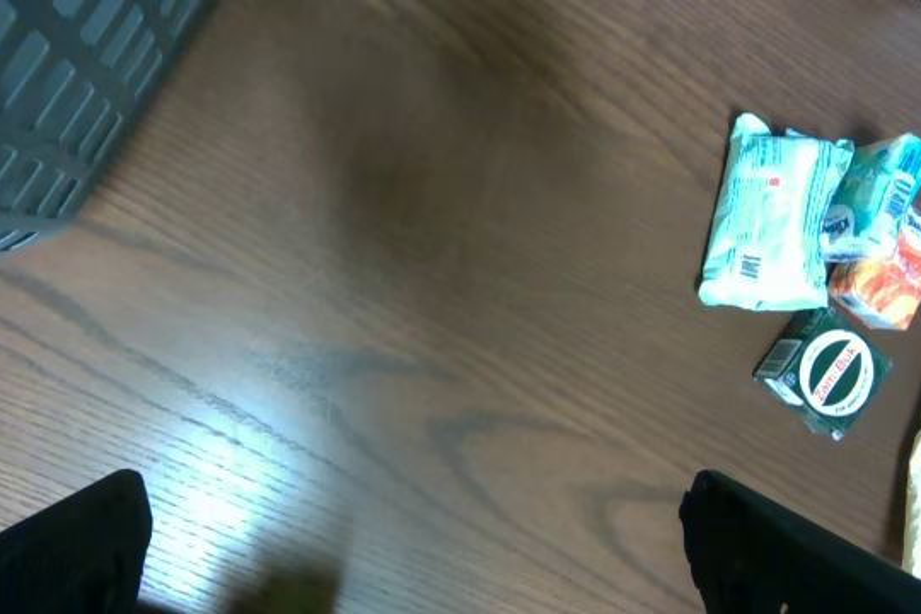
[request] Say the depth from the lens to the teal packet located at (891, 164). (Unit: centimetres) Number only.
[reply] 33
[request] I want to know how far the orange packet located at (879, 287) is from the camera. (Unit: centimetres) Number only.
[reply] 35
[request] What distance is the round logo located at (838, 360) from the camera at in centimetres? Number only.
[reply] 36
